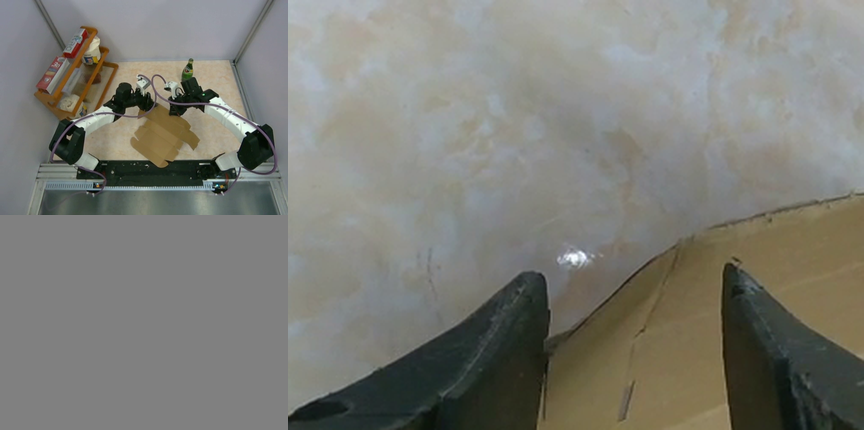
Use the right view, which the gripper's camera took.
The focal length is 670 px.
Centering the tool tip on the paper box at (824, 286) calls for a sideways translation of 2.3 inches right.
